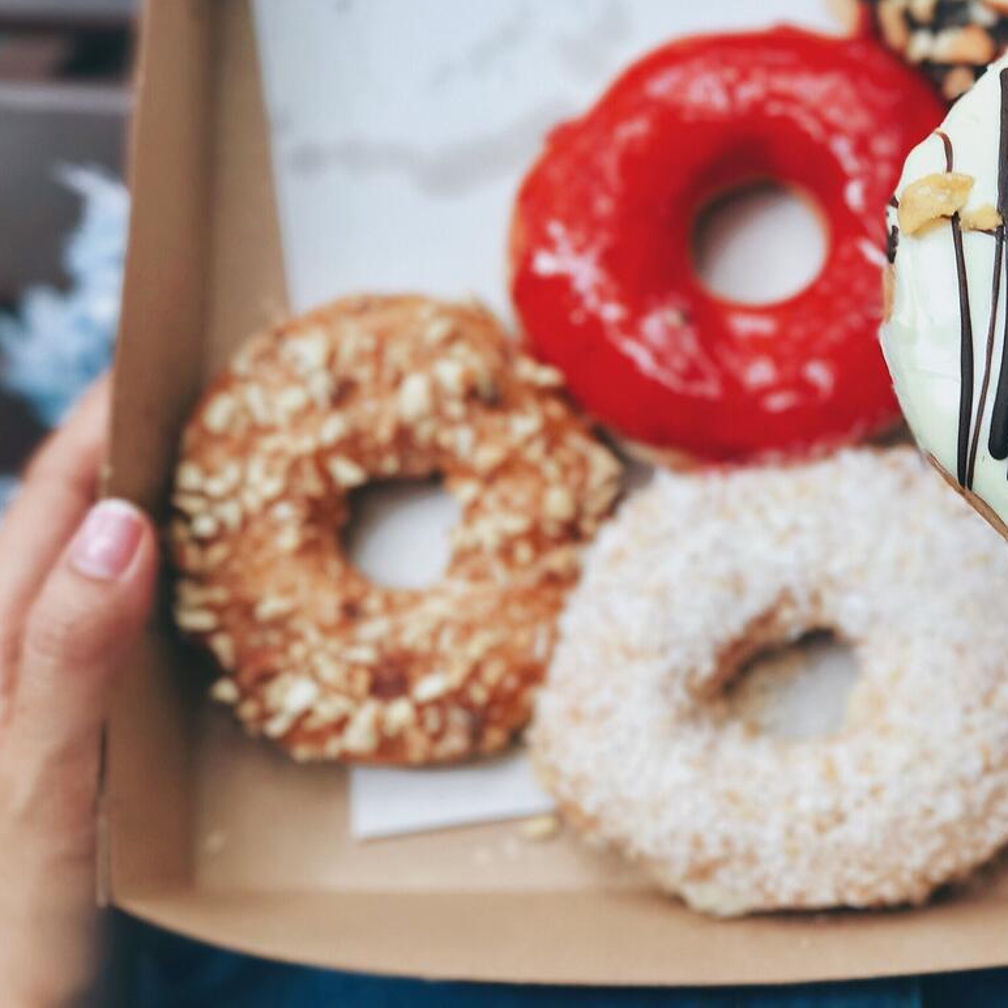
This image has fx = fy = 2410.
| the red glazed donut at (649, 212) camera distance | 43 centimeters |
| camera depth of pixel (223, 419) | 43 centimeters |
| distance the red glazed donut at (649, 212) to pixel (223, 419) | 8 centimeters |
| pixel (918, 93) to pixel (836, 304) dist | 4 centimeters |
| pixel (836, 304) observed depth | 43 centimeters |
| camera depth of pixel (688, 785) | 41 centimeters |
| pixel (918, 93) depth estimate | 43 centimeters |
